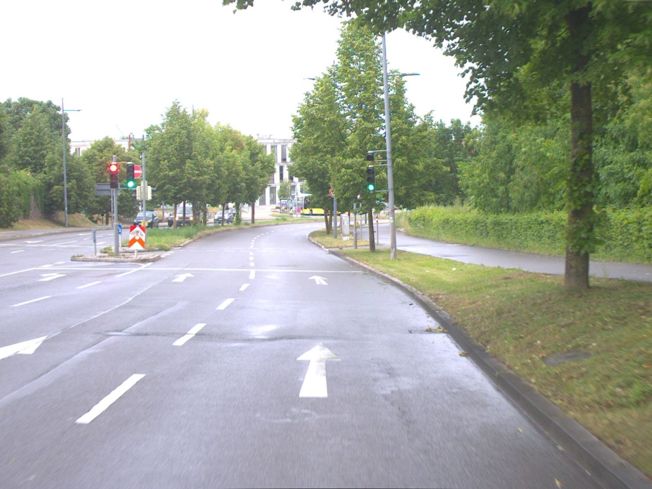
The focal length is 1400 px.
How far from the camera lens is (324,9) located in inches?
664

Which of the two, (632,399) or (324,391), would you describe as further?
(324,391)

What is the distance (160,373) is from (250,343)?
3.45 meters

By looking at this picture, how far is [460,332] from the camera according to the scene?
1857 cm

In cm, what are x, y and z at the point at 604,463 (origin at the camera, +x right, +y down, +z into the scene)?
(166, 130, 832)

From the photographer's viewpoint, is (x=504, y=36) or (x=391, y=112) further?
(x=391, y=112)

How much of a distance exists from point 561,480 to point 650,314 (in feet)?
18.4

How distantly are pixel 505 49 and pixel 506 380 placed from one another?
5242 mm

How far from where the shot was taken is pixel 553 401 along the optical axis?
427 inches

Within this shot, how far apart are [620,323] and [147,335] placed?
6.29 m

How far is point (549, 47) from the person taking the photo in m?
18.7

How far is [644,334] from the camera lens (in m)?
12.7

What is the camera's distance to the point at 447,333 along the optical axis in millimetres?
18397

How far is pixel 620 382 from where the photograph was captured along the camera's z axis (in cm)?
1135

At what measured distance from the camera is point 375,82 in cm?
5249

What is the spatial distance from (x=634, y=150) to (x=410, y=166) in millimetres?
9745

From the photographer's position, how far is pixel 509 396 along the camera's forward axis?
12.2 metres

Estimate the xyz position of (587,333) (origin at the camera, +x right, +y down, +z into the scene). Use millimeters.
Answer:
(2533, 862, 13532)

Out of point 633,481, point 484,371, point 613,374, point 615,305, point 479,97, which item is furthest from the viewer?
point 479,97

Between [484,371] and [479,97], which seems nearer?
[484,371]

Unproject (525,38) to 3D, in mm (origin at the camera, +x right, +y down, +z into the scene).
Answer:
(2252, -2312, 15754)

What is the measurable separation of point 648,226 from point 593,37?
59.6 feet

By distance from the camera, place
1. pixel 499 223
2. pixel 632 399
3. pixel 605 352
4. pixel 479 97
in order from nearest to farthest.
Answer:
pixel 632 399 → pixel 605 352 → pixel 479 97 → pixel 499 223
